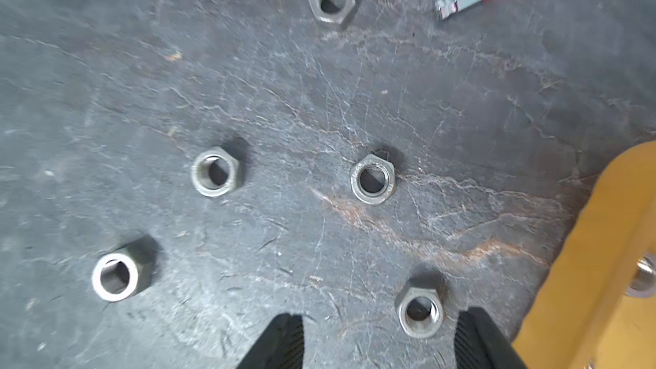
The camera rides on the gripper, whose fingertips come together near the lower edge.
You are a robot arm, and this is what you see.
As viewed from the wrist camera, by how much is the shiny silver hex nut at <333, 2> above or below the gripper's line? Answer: Shift 0.064 m up to line up.
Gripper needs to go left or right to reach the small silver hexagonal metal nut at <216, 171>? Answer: I'd say left.
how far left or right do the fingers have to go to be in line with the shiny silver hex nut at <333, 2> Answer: Looks like 0.029 m left.
